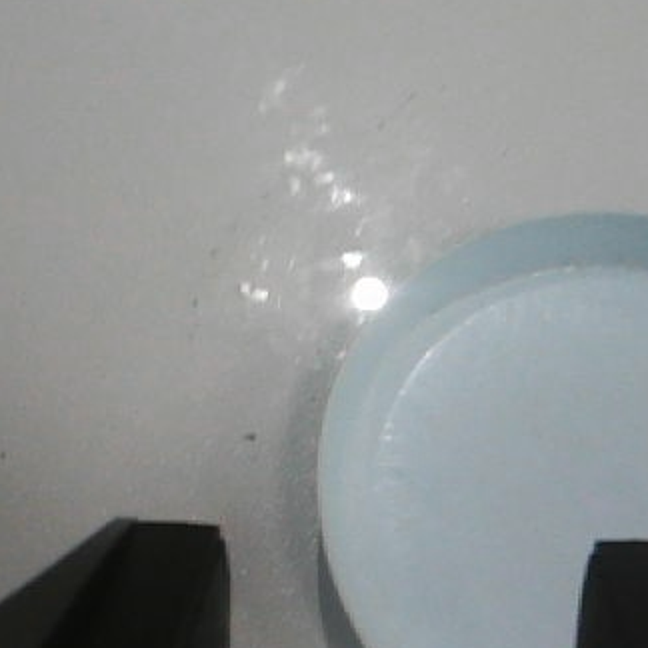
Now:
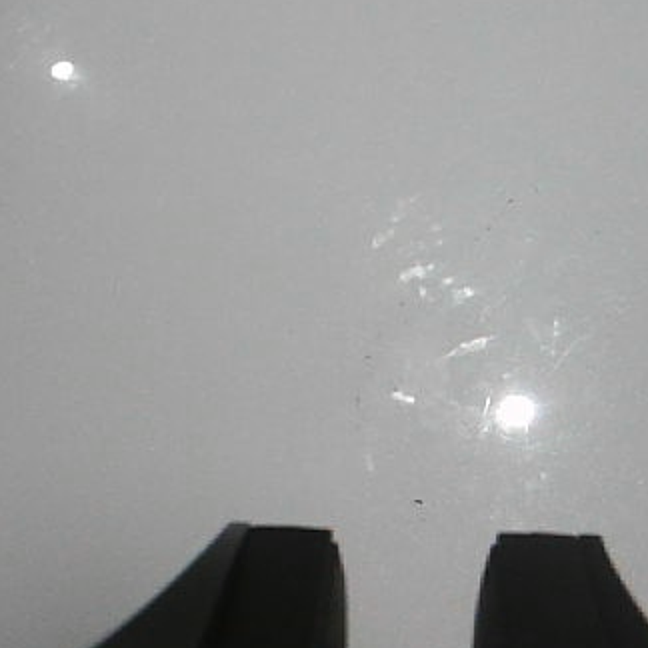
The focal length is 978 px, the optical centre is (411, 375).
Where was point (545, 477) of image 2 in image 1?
[403, 427]
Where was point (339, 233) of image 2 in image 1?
[202, 96]
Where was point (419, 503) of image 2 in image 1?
[251, 438]
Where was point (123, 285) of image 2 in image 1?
out of view
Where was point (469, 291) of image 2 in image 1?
[347, 194]
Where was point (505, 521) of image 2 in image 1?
[350, 473]
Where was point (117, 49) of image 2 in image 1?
out of view
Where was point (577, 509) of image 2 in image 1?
[434, 470]
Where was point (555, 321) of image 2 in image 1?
[441, 247]
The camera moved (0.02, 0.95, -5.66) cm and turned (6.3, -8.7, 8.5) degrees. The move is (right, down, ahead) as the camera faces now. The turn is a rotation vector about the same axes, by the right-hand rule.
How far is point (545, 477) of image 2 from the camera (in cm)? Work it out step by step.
Same point in image 1: (403, 427)
Lens distortion: small
With the camera's turn undone = (403, 427) rotated by (-6.3, 8.7, -8.5) degrees = (569, 526)
Disparity in y = 526 - 477 = 49 px
Pixels from centre = 526 - 375 = 151 px
Depth = (focal length * move down - pixels from centre * move ahead) / disparity = (978 * 0.95 - 151 * (-5.66)) / 49 = (929.1 - (-854.66)) / 49 = 1783.76 / 49 = 36.4 cm
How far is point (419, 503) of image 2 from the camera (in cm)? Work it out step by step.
Same point in image 1: (251, 438)
Lens distortion: small
With the camera's turn undone = (251, 438) rotated by (-6.3, 8.7, -8.5) degrees = (418, 558)
Disparity in y = 558 - 503 = 55 px
Pixels from centre = 558 - 375 = 183 px
Depth = (focal length * move down - pixels from centre * move ahead) / disparity = (978 * 0.95 - 183 * (-5.66)) / 55 = (929.1 - (-1035.78)) / 55 = 1964.88 / 55 = 35.7 cm
